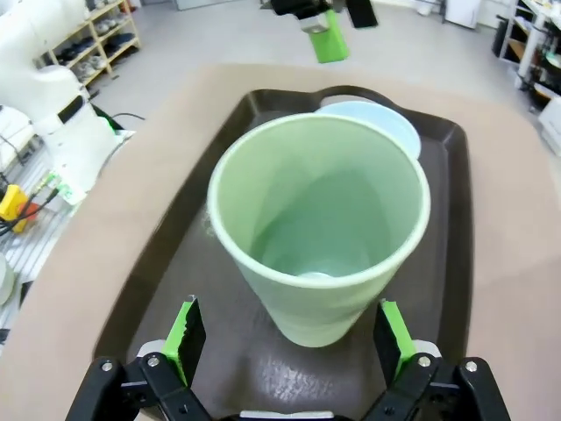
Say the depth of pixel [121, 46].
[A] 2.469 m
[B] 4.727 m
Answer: A
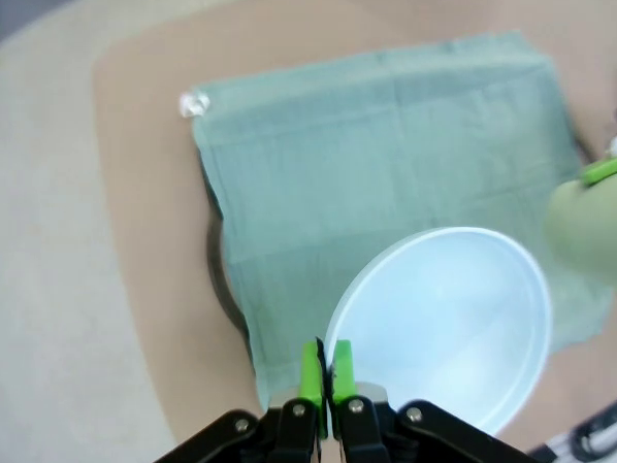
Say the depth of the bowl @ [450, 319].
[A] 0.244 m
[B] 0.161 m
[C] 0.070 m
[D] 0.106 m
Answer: B
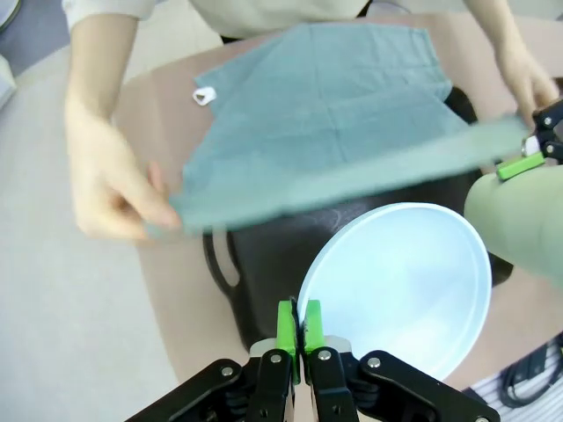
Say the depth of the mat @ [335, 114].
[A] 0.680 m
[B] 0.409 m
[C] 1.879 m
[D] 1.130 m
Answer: B
